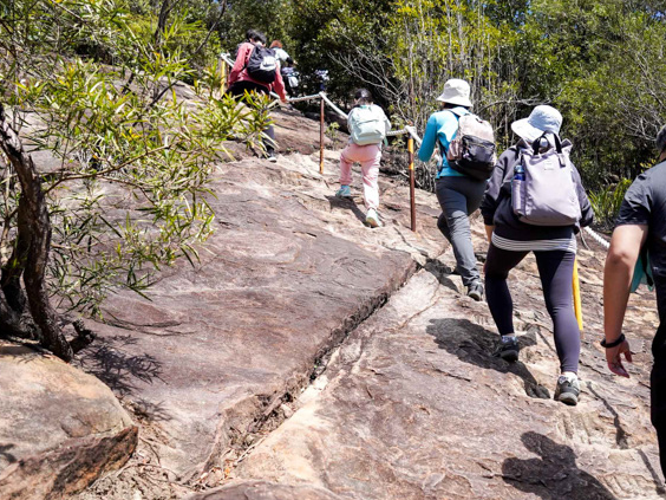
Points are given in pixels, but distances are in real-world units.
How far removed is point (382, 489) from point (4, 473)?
4.96 ft

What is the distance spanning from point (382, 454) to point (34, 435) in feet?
5.09

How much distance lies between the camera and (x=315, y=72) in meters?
17.0

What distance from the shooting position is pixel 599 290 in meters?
7.79

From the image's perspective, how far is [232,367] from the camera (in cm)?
411

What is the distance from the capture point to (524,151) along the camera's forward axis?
481 centimetres

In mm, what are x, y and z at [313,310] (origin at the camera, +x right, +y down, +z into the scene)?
(-121, 383, 5114)

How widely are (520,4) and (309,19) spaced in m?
4.66

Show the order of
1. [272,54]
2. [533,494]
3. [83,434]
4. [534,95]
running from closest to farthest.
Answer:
1. [83,434]
2. [533,494]
3. [272,54]
4. [534,95]

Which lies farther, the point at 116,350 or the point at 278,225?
the point at 278,225

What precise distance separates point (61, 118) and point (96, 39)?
576mm

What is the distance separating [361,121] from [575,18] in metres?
9.77

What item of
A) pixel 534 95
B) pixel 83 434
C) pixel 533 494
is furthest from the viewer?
pixel 534 95

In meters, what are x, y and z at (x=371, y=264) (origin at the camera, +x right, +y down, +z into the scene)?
(0.31, 0.11, 6.40)

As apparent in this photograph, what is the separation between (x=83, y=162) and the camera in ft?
12.0

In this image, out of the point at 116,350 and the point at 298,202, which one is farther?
the point at 298,202

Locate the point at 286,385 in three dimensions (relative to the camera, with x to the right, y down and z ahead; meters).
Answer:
(-0.24, 0.70, 4.14)

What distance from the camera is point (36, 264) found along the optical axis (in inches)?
133

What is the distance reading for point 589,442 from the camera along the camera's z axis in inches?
167

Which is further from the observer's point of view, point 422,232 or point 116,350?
point 422,232

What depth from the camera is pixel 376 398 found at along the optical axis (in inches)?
167

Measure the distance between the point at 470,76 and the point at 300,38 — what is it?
21.3ft

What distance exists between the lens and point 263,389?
13.0 ft
